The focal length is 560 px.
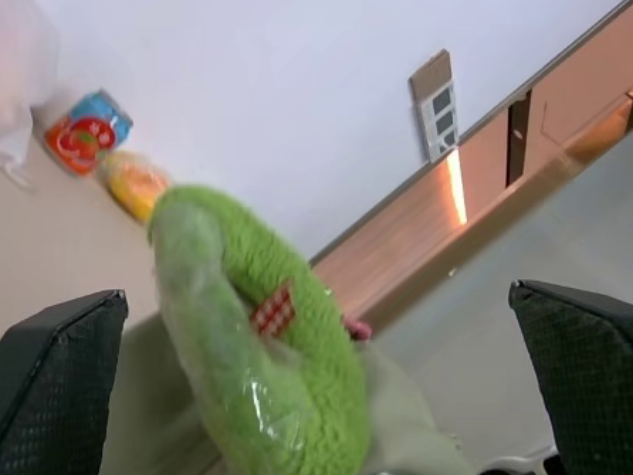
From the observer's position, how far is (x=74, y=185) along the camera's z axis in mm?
627

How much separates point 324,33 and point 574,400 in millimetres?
863

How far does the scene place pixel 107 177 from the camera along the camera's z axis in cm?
71.9

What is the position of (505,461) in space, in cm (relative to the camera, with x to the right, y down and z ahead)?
(13.4, 15.8, 39.3)

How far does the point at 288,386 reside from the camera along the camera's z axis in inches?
5.30

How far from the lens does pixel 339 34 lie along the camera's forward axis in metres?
0.91

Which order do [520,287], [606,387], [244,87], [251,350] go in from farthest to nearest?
[244,87] → [251,350] → [520,287] → [606,387]

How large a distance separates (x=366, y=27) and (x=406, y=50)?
138mm

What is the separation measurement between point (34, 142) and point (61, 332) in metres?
0.62

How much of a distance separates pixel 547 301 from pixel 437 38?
1070 mm

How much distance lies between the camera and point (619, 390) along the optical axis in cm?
7.5

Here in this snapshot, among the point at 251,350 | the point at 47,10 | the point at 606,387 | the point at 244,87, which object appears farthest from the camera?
the point at 244,87

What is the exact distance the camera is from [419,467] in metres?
0.17

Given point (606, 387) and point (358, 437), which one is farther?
point (358, 437)

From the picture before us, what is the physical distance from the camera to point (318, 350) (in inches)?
6.04

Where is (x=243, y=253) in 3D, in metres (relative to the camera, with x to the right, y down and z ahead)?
(-0.021, 0.004, 0.158)

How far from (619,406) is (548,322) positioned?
2.2 centimetres

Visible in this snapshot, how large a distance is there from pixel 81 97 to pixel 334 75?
0.44 m

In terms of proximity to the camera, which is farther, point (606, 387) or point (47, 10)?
point (47, 10)

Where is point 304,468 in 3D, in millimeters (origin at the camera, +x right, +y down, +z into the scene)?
(-3, 55, 129)

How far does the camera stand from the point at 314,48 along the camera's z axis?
2.926 feet

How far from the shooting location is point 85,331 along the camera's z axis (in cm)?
8.2

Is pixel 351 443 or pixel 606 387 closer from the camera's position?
pixel 606 387
